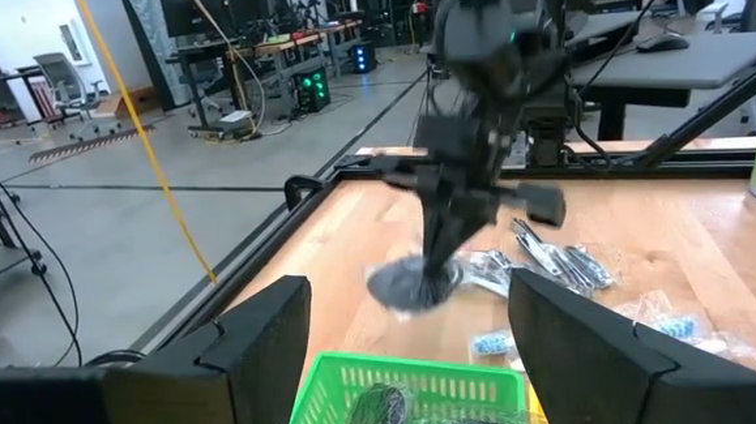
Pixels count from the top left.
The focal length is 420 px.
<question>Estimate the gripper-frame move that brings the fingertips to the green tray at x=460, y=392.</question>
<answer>right by 0.055 m; down by 0.174 m; forward by 0.145 m</answer>
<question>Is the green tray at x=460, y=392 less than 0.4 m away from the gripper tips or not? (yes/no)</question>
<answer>yes</answer>
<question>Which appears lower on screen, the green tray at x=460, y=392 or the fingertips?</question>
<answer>the green tray at x=460, y=392</answer>
